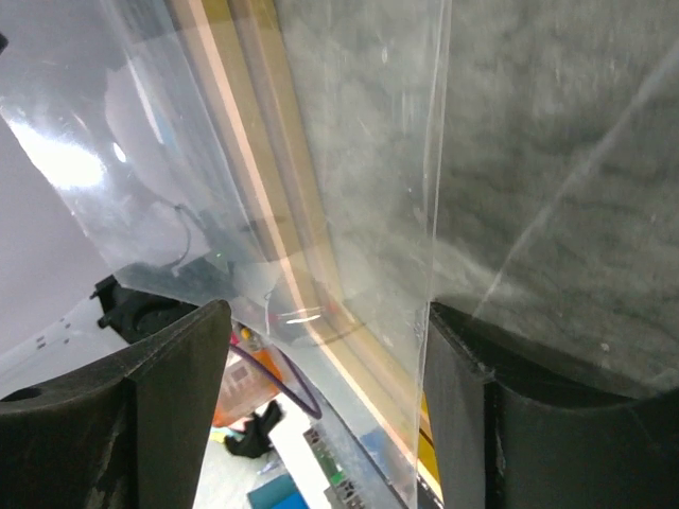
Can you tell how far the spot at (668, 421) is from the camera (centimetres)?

3.9 centimetres

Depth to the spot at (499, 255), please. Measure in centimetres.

10.4 centimetres

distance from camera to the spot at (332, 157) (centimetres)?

16.0 centimetres

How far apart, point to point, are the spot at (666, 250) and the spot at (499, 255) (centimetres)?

3.9 centimetres

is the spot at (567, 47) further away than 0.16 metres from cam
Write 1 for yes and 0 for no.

0

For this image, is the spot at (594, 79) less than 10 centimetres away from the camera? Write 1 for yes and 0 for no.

1

